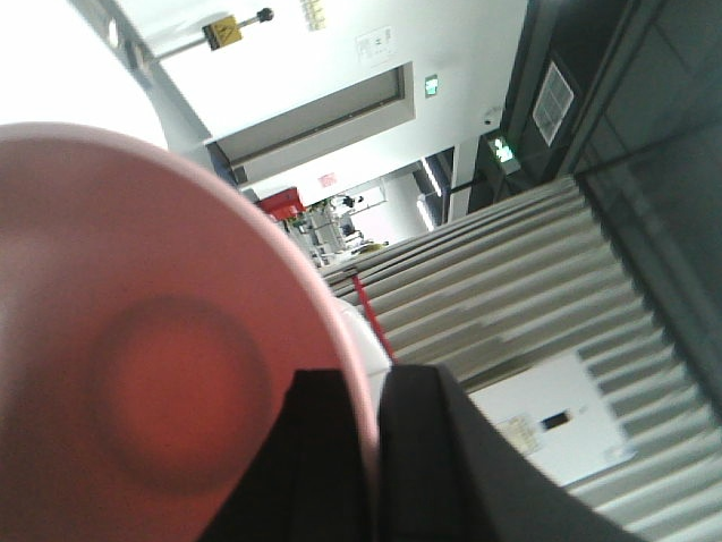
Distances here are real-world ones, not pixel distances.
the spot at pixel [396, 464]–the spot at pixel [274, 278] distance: 72mm
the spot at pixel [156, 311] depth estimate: 164mm
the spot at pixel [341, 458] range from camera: 84mm
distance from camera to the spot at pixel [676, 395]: 2825mm
